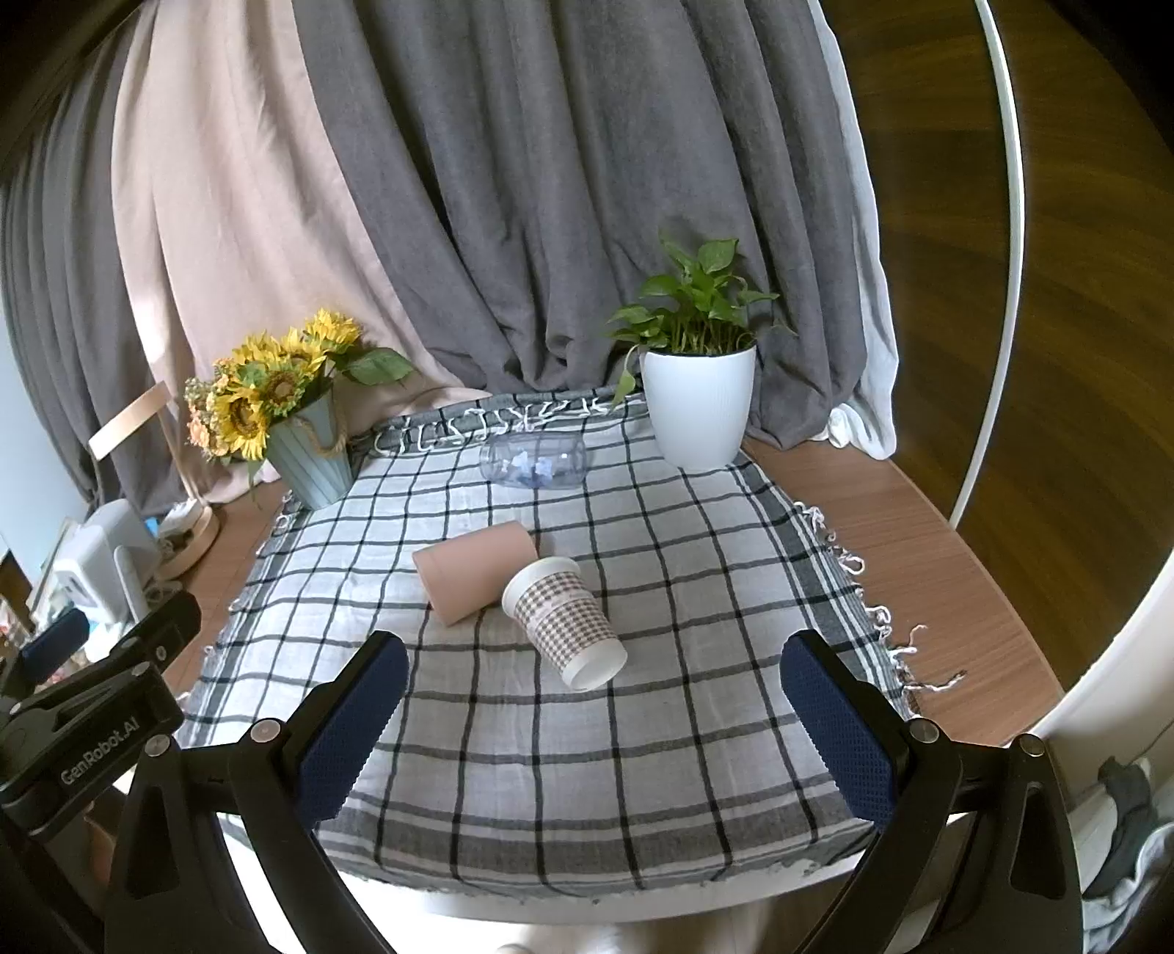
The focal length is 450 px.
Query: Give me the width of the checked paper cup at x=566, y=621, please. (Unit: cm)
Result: 6.0
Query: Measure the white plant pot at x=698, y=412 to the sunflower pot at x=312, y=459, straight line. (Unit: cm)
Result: 52.0
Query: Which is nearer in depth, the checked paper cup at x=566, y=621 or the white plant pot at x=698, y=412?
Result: checked paper cup
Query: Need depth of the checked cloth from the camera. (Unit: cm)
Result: 28.8
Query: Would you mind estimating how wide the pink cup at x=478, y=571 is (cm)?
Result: 6.9
